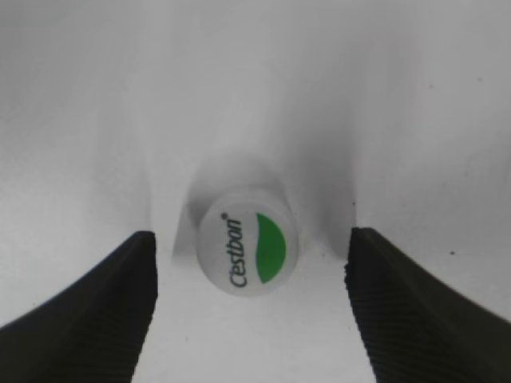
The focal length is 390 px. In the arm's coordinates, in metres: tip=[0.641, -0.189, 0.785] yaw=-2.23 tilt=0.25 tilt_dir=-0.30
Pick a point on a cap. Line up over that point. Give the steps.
Cap: at (248, 250)
Spot straight below the gripper: (253, 259)
Gap right in the picture ≈ -0.001 m
Gap up in the picture ≈ 0.007 m
Picture right, in the arm's axes = (cos(yaw), sin(yaw)) = (cos(-2.23), sin(-2.23)) = (-0.612, -0.790)
Picture up, in the arm's axes = (-sin(yaw), cos(yaw)) = (0.790, -0.612)
Move = gap right * picture right + gap up * picture up = -0.001 * (-0.612, -0.790) + 0.007 * (0.790, -0.612) = (0.006, -0.003) m
New position = tip + move = (0.641, -0.189) + (0.006, -0.003) = (0.647, -0.192) m
Length of the move = sqrt(0.006^2 + (-0.003)^2) = 0.007 m
Already lined up (within 0.02 m)? 0.007 < 0.02, so yes
